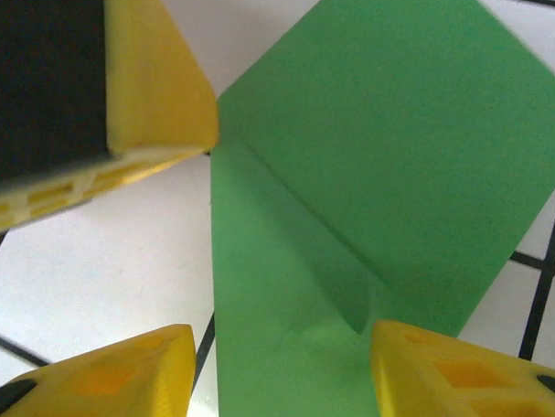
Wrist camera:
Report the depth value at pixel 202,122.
approximately 0.082m
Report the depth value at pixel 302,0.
approximately 0.155m
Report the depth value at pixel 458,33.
approximately 0.143m
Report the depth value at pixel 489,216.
approximately 0.127m
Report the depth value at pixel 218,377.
approximately 0.127m
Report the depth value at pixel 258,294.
approximately 0.131m
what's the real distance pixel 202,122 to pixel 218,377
approximately 0.091m
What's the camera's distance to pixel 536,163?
approximately 0.129m
